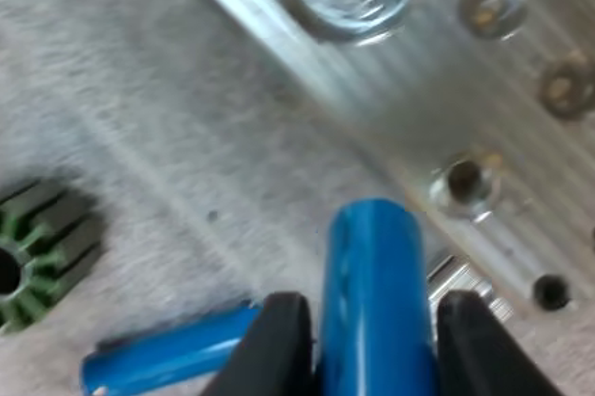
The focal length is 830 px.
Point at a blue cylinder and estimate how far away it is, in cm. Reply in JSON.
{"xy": [171, 357], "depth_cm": 27.8}
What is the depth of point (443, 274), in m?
0.266
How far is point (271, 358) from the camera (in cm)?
9.1
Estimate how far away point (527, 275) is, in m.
0.226
